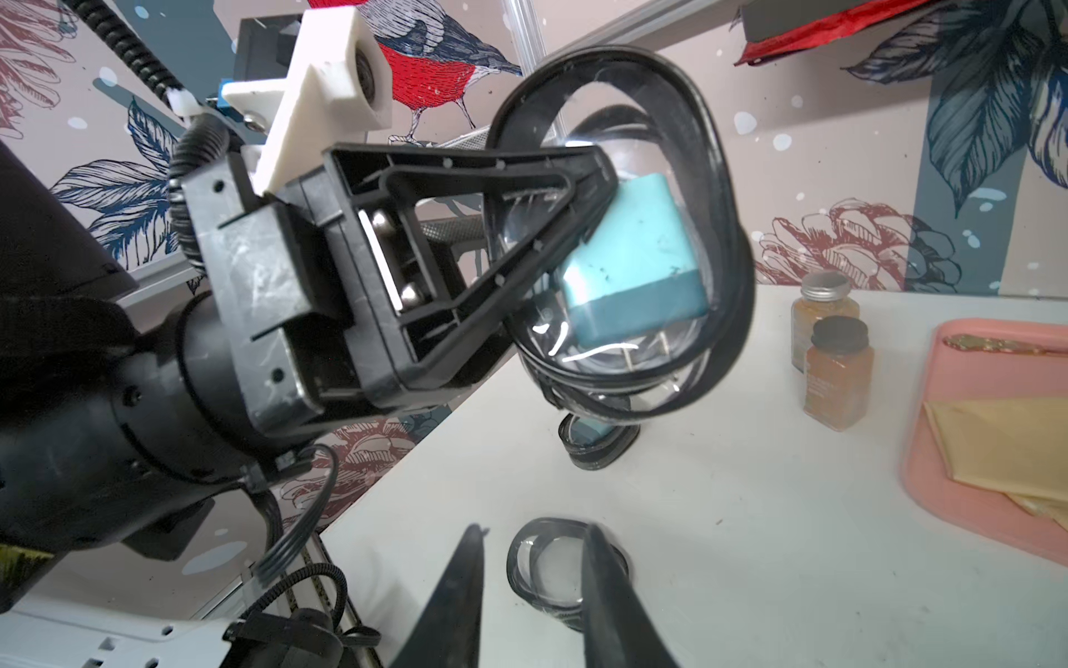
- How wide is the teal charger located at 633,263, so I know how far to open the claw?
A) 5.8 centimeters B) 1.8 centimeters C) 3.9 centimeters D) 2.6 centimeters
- C
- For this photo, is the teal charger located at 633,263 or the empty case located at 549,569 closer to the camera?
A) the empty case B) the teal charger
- B
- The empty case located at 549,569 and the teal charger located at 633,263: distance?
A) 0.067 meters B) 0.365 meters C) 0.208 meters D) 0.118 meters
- B
